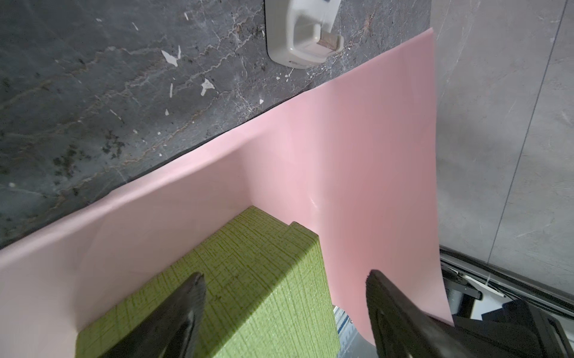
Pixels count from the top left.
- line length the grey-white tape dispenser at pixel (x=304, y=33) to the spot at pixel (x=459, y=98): 526 mm
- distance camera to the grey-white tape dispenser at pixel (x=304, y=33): 143 mm
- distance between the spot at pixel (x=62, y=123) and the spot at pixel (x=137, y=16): 64 mm
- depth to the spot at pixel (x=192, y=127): 136 mm
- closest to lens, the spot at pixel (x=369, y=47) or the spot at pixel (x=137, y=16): the spot at pixel (x=137, y=16)
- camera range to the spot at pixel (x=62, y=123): 96 mm
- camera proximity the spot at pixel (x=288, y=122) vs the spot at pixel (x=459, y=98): the spot at pixel (x=288, y=122)
